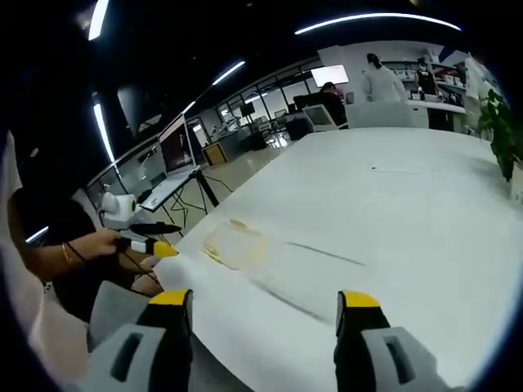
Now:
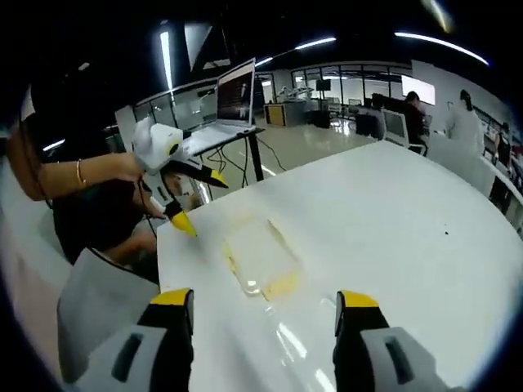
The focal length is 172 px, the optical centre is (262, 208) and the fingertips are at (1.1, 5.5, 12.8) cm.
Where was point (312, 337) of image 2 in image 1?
[300, 280]
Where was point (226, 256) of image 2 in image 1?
[209, 253]
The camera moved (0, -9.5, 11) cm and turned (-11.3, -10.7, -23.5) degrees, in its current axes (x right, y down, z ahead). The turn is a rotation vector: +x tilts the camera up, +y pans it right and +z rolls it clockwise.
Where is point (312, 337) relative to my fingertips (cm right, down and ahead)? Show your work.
In image 1: (300, 280)
Lens distortion: too large to triangulate
Estimated depth ≈ 17.3 cm
Right of the camera ≈ 6.6 cm
Down from the camera ≈ 17.2 cm
From the fingertips = (right, down, depth) − fingertips = (6.6, 17.2, 17.3) − (1.1, 5.5, 12.8) = (5.5, 11.7, 4.5) cm
Would closing now pinch that exact spot? no
